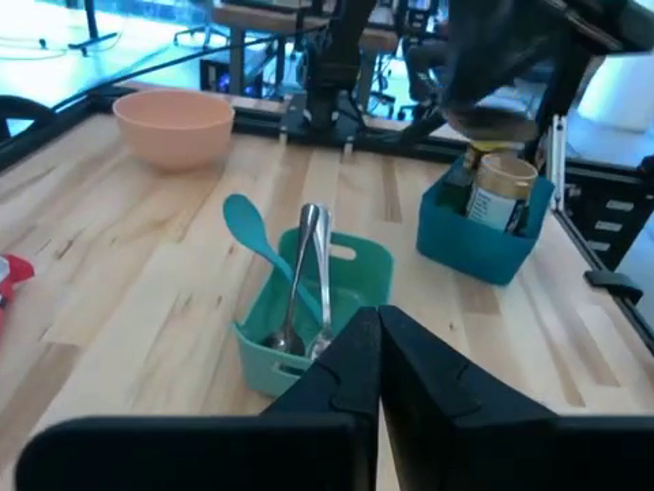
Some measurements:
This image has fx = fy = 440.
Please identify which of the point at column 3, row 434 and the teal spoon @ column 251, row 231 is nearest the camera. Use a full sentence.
Looking at the point at column 3, row 434 and the teal spoon @ column 251, row 231, what sits nearer the lens is the point at column 3, row 434.
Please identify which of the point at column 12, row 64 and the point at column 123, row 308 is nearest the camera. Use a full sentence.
Looking at the point at column 12, row 64 and the point at column 123, row 308, what sits nearer the lens is the point at column 123, row 308.
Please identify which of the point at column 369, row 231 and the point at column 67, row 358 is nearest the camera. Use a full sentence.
Looking at the point at column 369, row 231 and the point at column 67, row 358, what sits nearer the lens is the point at column 67, row 358.
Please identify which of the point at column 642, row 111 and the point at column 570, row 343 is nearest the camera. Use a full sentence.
Looking at the point at column 642, row 111 and the point at column 570, row 343, what sits nearer the lens is the point at column 570, row 343.
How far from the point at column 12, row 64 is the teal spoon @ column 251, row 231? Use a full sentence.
The teal spoon @ column 251, row 231 and the point at column 12, row 64 sit about 4.091 meters from each other.
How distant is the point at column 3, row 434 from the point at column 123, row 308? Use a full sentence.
The vector from the point at column 123, row 308 to the point at column 3, row 434 has a length of 0.123 meters.
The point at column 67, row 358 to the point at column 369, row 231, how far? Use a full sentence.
A string stretched from the point at column 67, row 358 to the point at column 369, row 231 would measure 0.332 meters.
